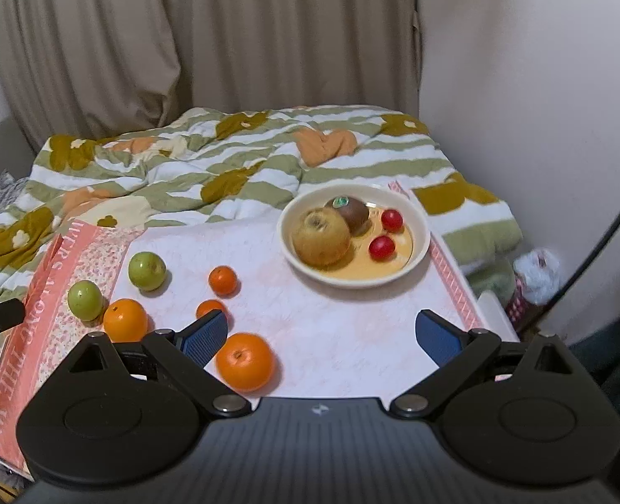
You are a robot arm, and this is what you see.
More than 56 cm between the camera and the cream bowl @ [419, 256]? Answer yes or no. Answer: no
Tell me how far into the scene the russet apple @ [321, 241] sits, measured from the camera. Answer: ~35.6 cm
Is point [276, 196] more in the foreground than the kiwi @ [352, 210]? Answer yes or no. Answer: no
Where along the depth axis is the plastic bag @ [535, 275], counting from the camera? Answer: ~66.6 cm
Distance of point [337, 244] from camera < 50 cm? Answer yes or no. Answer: yes
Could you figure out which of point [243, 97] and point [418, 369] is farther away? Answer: point [243, 97]
